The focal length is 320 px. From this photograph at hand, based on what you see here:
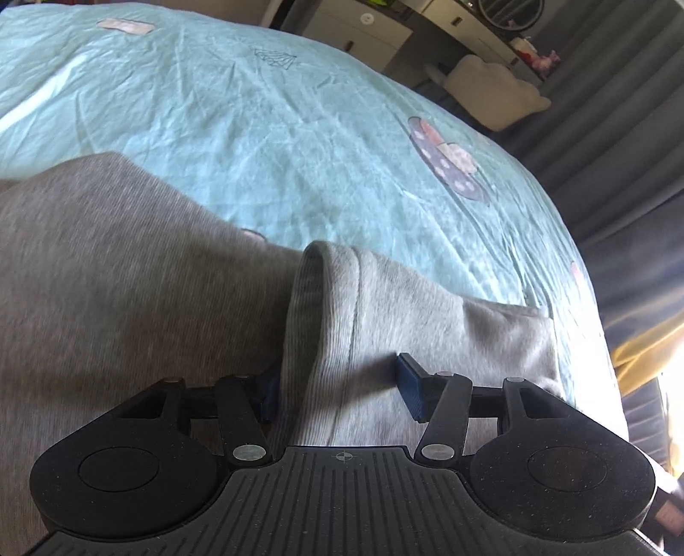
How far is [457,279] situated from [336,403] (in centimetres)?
18.4

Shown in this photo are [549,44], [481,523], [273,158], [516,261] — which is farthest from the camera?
[549,44]

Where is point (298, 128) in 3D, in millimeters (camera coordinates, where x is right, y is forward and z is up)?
(-38, 244, 129)

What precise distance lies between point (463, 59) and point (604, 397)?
1.27 meters

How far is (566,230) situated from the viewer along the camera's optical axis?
1.852 feet

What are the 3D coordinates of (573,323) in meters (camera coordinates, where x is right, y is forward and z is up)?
(0.334, 0.380, -0.057)

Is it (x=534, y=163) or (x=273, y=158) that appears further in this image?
(x=534, y=163)

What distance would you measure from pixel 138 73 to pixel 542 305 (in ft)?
1.63

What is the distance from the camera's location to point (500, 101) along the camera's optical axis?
1.06m

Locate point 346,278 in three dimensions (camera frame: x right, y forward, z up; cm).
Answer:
(0.1, 12.6, 0.2)

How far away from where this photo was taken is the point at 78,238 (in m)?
0.10

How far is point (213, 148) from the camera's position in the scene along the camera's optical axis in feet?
0.64

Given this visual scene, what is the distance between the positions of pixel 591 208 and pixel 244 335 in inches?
55.52

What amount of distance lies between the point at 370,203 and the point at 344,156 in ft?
0.16

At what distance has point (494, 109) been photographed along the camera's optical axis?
3.660ft

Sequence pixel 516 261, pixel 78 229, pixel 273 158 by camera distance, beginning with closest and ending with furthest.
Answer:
pixel 78 229 → pixel 273 158 → pixel 516 261

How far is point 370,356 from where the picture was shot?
0.13 metres

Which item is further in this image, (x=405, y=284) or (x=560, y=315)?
(x=560, y=315)

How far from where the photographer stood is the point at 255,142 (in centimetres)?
21.4

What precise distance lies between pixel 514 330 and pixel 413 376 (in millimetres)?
119

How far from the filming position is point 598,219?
96.8cm

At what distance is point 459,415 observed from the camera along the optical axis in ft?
0.25

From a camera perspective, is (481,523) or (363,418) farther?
(363,418)
